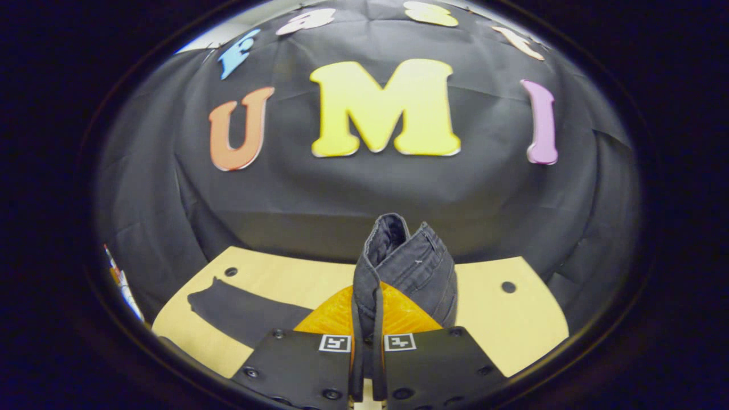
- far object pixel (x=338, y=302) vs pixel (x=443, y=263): pixel (x=443, y=263)
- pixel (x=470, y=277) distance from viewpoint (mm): 438
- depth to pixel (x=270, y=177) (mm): 478
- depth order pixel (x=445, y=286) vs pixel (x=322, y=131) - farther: pixel (x=322, y=131)
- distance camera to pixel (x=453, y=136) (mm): 361
